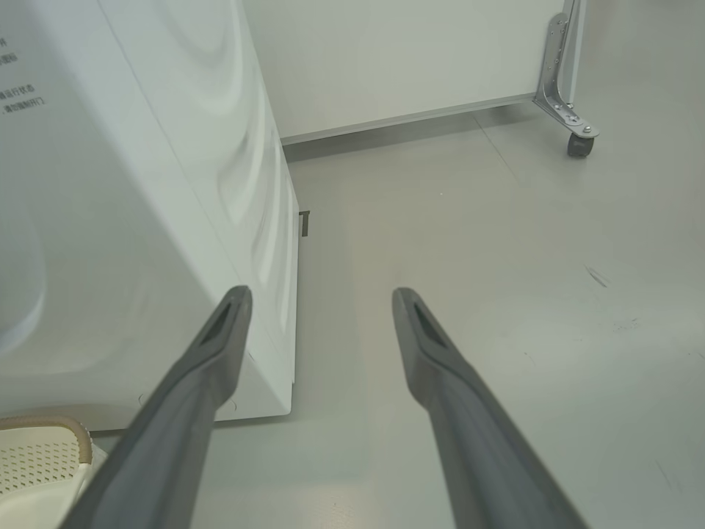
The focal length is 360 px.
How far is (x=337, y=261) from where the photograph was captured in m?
0.637

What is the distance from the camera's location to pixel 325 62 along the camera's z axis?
26.88 inches

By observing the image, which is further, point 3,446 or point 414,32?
point 414,32

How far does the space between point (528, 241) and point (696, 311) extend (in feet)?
0.725

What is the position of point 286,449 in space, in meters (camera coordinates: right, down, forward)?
(-0.079, 0.220, 0.426)

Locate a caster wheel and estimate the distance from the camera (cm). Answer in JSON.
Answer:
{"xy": [579, 144], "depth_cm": 74.2}

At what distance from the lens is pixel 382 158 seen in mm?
843

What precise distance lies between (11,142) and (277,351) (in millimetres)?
311

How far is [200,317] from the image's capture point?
269 mm

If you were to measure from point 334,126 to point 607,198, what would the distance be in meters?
0.520

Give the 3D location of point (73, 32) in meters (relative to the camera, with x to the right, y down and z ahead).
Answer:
(-0.121, -0.102, 0.139)

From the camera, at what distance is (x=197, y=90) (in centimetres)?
27.0

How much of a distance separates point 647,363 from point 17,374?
27.16 inches

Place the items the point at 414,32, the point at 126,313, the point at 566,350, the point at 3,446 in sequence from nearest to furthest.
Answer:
the point at 126,313, the point at 3,446, the point at 566,350, the point at 414,32

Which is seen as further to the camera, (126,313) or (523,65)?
(523,65)

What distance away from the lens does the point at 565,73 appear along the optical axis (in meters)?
0.794

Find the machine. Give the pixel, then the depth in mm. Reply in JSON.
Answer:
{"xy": [131, 183], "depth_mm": 180}

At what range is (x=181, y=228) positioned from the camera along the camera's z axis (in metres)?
0.220

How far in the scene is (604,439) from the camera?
1.357 feet
